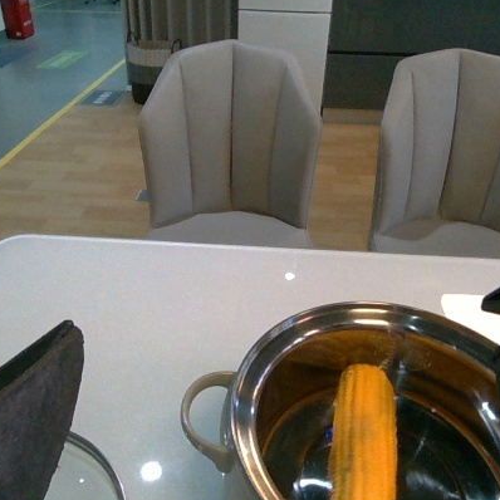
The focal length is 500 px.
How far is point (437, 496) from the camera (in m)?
0.396
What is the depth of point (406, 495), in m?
0.401
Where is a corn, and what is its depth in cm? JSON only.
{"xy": [362, 437], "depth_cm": 34.0}
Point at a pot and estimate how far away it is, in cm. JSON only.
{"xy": [249, 432], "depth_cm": 34.4}
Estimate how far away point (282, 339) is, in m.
0.415
